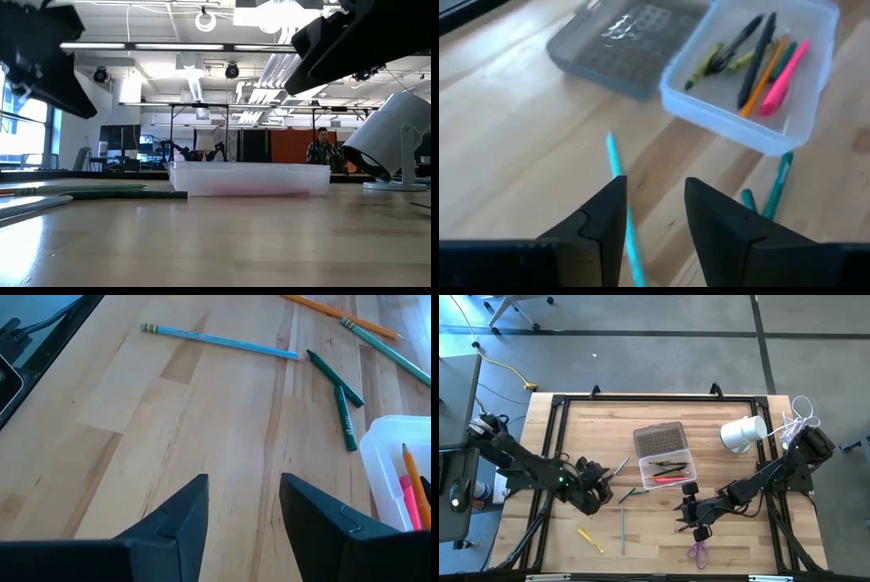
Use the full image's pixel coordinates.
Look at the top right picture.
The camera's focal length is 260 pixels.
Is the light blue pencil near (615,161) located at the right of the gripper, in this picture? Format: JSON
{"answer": false}
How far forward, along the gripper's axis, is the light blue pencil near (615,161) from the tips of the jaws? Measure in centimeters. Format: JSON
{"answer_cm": 11.8}
